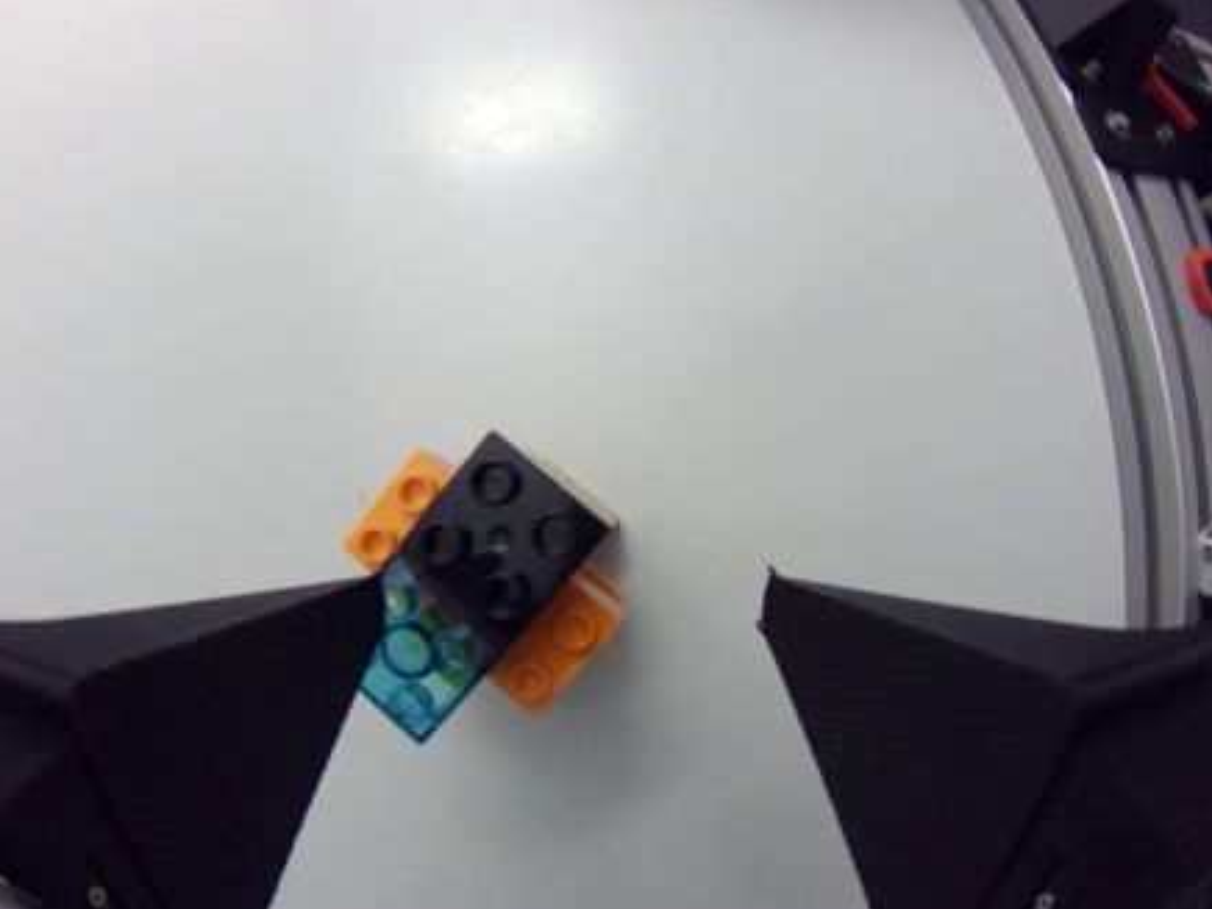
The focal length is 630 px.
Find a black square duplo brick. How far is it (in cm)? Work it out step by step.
Position in the image: (515, 526)
Opposite edges: (448, 600), (556, 473)
Size in the image = √((556 − 448)² + (600 − 473)²) = 167 px
True size ≈ 3.5 cm
Distance from the camera = focal length × true size ÷ size in the image = 630 × 3.5 ÷ 167 = 13.2 cm
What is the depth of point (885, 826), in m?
0.066
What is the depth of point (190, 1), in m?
0.278
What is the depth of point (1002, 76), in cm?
22.3
